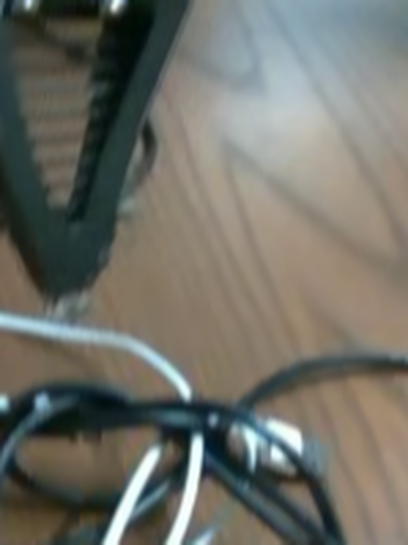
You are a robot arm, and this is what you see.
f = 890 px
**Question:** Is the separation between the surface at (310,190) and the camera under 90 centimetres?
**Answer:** Yes.

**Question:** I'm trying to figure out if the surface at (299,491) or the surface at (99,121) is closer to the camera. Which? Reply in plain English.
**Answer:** The surface at (99,121) is nearer.

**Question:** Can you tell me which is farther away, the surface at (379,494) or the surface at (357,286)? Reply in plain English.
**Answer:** It would be the surface at (357,286).

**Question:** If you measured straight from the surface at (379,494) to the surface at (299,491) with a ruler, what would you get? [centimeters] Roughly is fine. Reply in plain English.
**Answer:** approx 3 centimetres

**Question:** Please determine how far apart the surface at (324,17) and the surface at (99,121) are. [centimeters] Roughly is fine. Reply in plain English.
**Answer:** That's roughly 35 centimetres.

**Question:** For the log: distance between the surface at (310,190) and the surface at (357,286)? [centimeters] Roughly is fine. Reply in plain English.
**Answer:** Looks like 6 centimetres.

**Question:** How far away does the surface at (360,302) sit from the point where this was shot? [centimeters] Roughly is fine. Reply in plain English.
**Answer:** It's 35 centimetres away.

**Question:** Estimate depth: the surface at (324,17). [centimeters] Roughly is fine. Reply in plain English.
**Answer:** About 51 centimetres from the camera.

